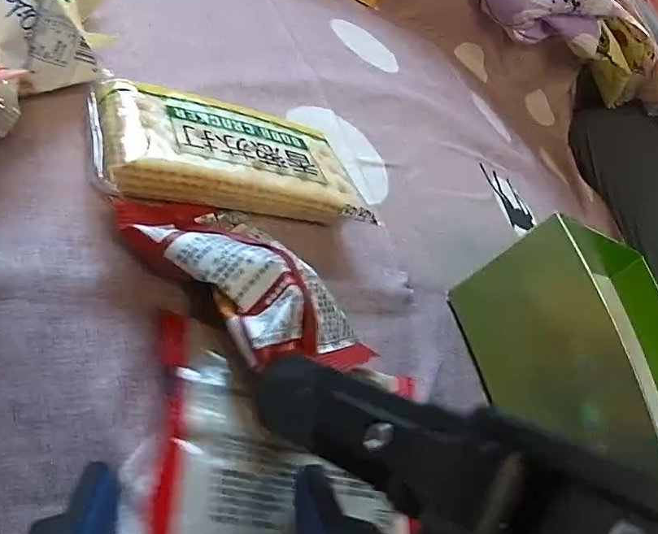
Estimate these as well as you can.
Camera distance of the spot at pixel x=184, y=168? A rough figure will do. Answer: 16cm
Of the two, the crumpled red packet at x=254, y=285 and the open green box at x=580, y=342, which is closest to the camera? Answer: The crumpled red packet
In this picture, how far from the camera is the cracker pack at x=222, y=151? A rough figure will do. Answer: 17cm
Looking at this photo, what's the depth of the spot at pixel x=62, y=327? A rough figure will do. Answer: 12cm
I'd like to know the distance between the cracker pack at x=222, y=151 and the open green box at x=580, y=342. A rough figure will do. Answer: 16cm
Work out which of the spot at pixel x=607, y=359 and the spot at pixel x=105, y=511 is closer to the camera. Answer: The spot at pixel x=105, y=511
